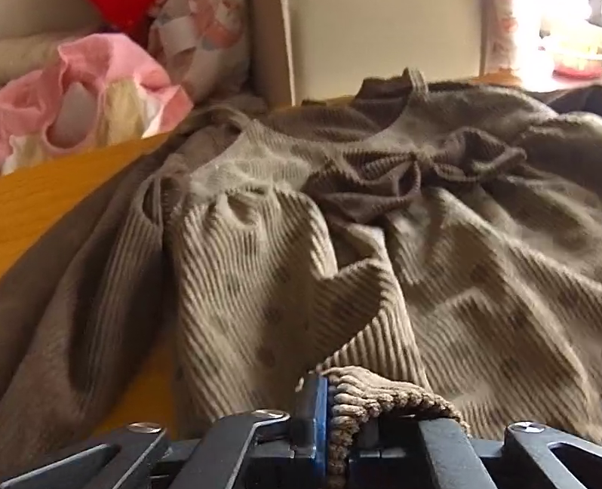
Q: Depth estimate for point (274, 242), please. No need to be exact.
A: 26 centimeters
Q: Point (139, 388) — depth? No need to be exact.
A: 24 centimeters
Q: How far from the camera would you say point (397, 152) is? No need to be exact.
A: 36 centimeters
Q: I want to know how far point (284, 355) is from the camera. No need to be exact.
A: 22 centimeters
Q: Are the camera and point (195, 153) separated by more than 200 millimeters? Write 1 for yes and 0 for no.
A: 1
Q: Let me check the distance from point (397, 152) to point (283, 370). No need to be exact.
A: 20 centimeters
